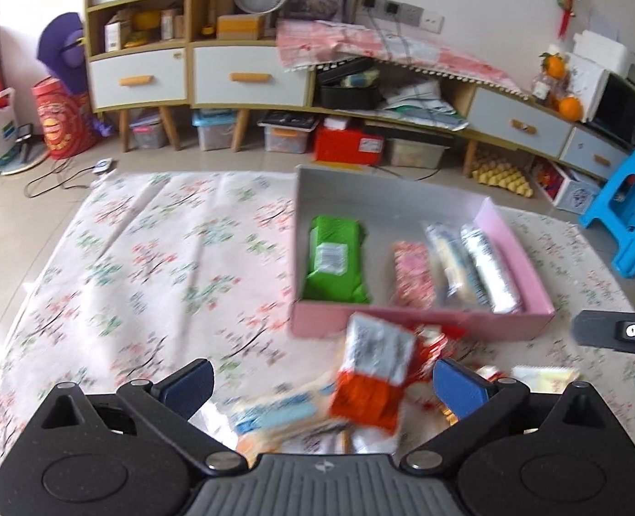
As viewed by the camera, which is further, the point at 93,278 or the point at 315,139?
the point at 315,139

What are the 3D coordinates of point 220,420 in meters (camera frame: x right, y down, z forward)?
(-0.067, 0.110, 0.207)

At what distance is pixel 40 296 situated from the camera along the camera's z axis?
0.826 ft

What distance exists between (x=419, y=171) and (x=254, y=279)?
100.3cm

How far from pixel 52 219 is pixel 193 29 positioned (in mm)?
717

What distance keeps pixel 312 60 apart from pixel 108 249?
83.4cm

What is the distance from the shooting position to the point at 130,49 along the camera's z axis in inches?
31.67

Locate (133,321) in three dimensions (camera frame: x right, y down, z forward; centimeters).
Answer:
(-15.4, 5.1, 25.2)

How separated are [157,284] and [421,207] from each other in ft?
1.008

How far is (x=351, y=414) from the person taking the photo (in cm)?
19.5

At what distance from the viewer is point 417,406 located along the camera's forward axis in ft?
0.745

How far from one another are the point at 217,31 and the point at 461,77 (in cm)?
75.7

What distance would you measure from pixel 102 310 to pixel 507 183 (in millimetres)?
1360

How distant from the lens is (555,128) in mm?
981

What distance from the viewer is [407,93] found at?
0.990 m

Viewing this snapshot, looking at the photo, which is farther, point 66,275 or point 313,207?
point 313,207

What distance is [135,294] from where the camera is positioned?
272mm

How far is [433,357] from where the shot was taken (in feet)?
0.750

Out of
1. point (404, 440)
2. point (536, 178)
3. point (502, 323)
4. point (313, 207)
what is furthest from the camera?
point (536, 178)

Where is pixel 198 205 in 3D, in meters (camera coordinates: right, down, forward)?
(-0.135, -0.061, 0.369)

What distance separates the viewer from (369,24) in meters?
0.988

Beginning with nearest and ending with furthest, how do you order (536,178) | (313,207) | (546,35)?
(313,207) → (546,35) → (536,178)

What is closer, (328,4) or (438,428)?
(438,428)
